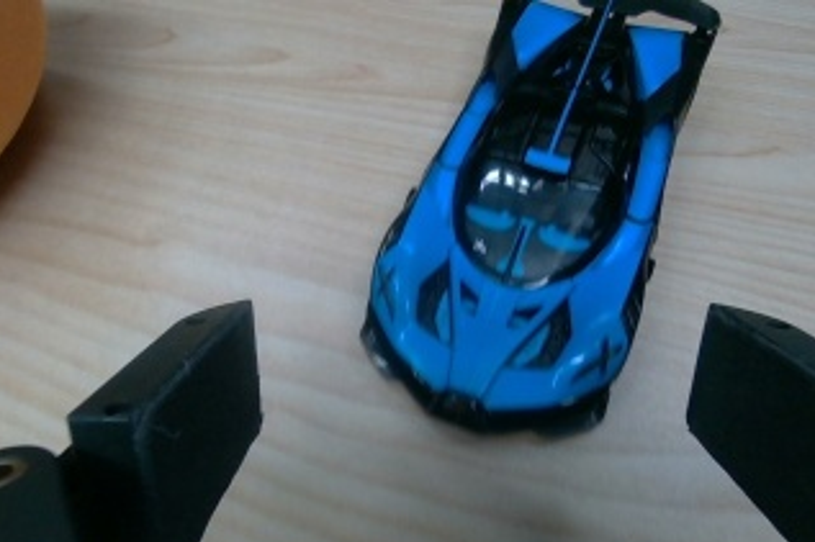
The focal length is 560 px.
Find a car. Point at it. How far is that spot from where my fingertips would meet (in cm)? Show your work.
Where the fingertips would meet: pixel (462, 340), depth ≈ 11.2 cm
Car: pixel (515, 263), depth ≈ 14.2 cm
Ahead = object depth - fingertip depth = 14.2 - 11.2 = 3.0 cm
Right of the fingertips ≈ 1.6 cm
Down from the fingertips ≈ -1.8 cm
Distance = √(ahead² + right² + down²) = √(3.0² + 1.6² + (-1.8)²) = 3.8 cm
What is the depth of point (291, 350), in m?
0.16
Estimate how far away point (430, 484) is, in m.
0.14
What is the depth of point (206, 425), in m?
0.08
